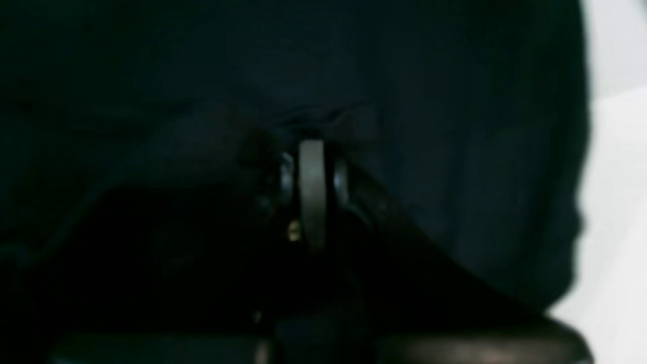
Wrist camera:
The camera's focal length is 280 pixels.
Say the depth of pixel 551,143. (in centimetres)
Maybe 14.7 centimetres.

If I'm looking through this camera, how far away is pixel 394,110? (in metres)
The camera is 0.136 metres from pixel 394,110.

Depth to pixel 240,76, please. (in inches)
About 5.0 inches.

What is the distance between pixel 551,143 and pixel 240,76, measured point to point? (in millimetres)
I get 164 millimetres.

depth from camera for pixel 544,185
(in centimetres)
Somewhere near 14.9 centimetres.

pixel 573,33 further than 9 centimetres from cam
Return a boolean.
True

